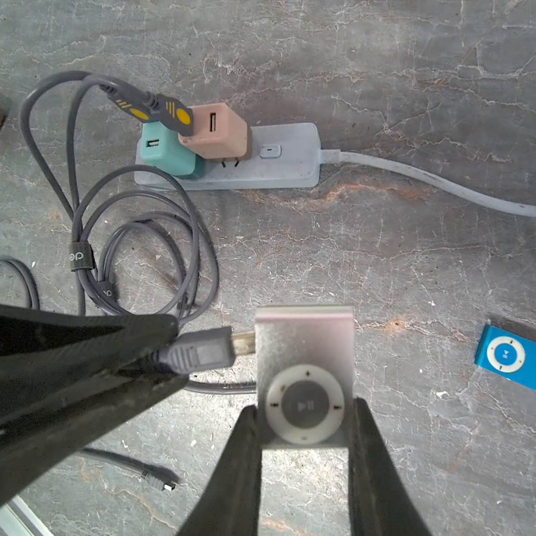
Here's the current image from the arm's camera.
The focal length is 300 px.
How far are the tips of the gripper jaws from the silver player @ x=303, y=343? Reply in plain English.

The Euclidean distance from the gripper fingertips to the silver player @ x=303, y=343 is 2.9 cm.

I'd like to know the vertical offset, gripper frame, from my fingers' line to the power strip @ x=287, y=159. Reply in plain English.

The vertical component of the power strip @ x=287, y=159's offset from the gripper axis, in the wrist image, is 4.7 cm up.

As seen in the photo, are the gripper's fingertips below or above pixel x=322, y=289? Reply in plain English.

In the photo, the gripper's fingertips are below pixel x=322, y=289.

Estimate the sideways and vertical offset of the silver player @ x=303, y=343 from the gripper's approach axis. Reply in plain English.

The in-plane displacement from the gripper axis to the silver player @ x=303, y=343 amounts to 0.1 cm right and 2.9 cm up.

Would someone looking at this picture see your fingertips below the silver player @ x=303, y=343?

Yes.

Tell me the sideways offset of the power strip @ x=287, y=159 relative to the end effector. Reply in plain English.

I need to move sideways to line up with the power strip @ x=287, y=159, and the move is 1.0 cm left.

